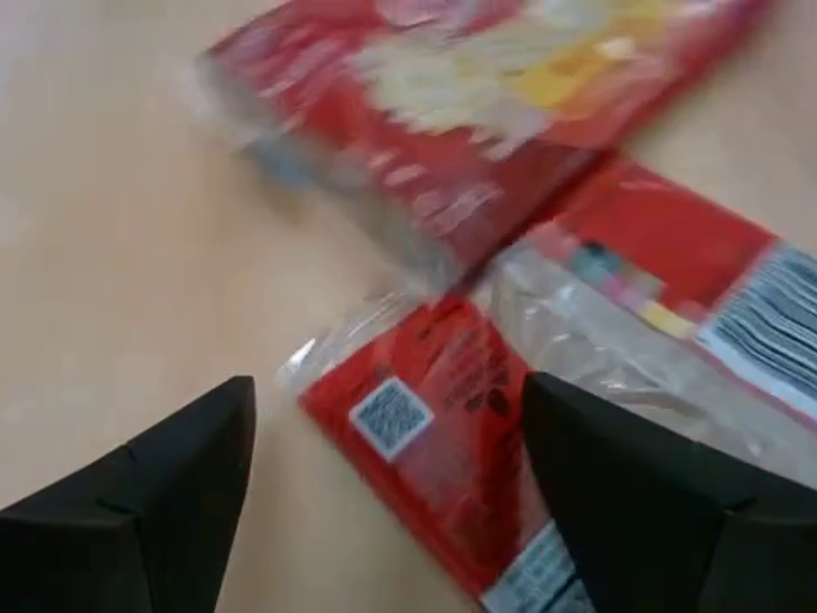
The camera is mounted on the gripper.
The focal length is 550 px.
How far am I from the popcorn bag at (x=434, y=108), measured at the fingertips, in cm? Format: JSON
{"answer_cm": 7.4}
